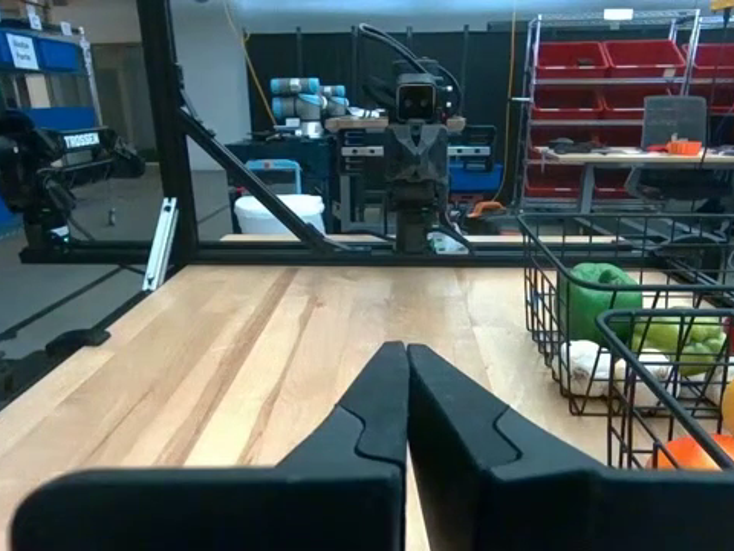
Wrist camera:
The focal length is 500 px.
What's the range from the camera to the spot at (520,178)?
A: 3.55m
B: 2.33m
A
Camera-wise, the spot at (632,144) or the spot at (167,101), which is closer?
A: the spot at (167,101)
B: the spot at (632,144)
A
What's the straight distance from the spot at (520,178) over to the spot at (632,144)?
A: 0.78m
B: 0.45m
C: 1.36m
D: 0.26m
A
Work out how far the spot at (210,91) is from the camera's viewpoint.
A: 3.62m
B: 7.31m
A
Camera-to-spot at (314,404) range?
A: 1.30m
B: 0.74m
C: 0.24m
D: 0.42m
D
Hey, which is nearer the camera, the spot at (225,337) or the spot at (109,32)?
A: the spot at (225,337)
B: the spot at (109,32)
A
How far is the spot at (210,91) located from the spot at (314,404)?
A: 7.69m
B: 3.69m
B
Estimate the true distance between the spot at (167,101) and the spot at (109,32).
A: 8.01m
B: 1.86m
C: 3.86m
C
